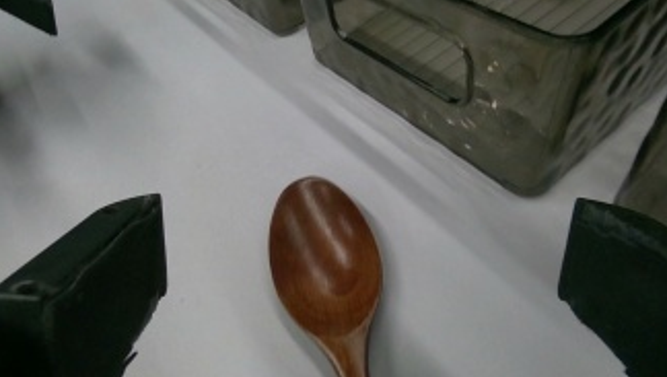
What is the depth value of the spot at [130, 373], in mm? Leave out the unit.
168
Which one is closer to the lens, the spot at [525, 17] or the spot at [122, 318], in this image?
spot at [122, 318]
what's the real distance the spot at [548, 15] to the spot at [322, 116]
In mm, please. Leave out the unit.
136
